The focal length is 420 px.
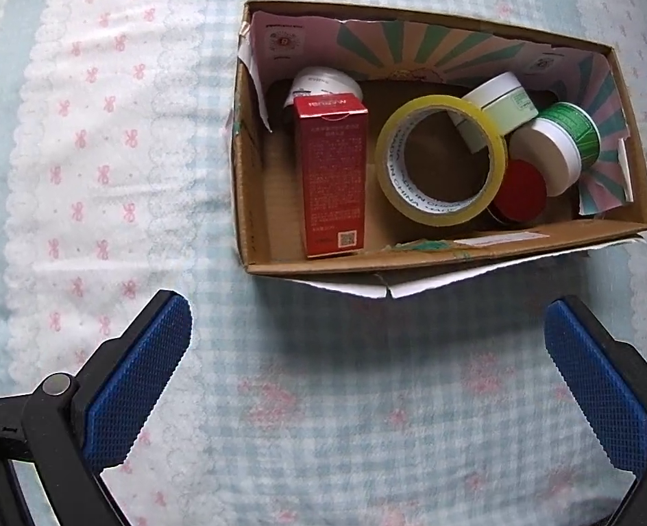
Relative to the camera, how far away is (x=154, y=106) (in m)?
0.315

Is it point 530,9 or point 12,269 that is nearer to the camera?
point 12,269

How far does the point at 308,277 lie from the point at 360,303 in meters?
0.105

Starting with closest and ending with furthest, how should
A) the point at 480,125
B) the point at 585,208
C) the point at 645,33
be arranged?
the point at 480,125 < the point at 585,208 < the point at 645,33

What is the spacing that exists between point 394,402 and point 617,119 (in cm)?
30.5

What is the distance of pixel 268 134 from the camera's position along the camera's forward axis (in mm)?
323

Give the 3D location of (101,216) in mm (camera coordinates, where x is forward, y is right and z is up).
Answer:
(308, -181, 29)

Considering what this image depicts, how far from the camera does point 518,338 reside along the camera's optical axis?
13.65 inches

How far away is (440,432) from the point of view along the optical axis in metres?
0.331

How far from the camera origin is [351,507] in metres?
0.316

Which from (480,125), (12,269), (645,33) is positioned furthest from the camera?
(645,33)

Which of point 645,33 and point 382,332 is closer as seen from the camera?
point 382,332

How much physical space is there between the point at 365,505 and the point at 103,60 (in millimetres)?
444

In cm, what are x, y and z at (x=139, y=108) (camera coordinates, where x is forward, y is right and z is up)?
(31.3, -15.7, 12.1)

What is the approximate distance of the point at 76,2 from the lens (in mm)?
305

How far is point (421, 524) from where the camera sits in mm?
321

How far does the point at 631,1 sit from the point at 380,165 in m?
0.481

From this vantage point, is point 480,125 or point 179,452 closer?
point 480,125

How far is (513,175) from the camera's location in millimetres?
310

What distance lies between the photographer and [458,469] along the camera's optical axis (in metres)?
0.330

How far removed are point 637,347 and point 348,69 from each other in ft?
1.353

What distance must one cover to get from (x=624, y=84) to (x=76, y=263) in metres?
0.484

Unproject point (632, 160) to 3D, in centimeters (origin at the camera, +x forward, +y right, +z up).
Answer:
(27.5, 25.6, 7.4)
